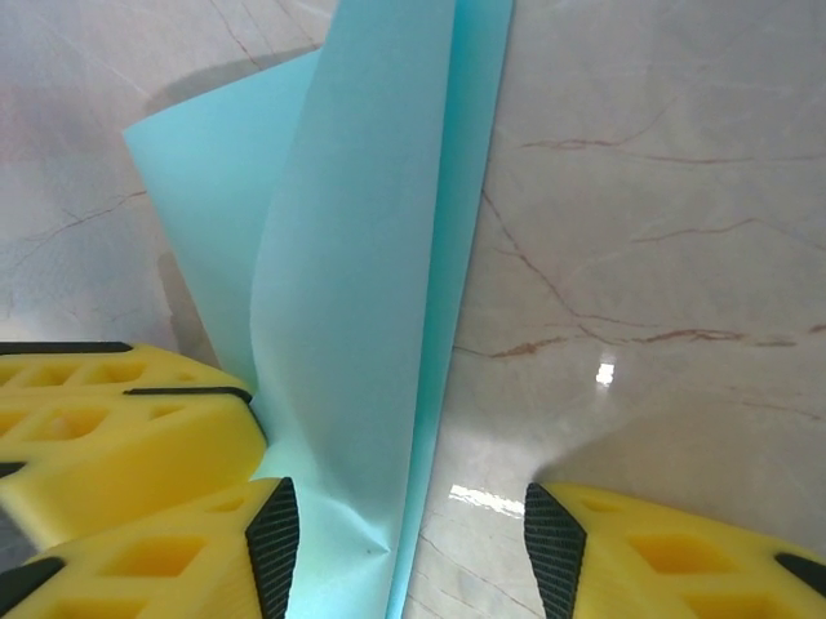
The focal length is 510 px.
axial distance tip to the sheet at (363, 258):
0.012m
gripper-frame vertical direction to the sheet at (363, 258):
up
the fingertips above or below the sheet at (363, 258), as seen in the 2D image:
below
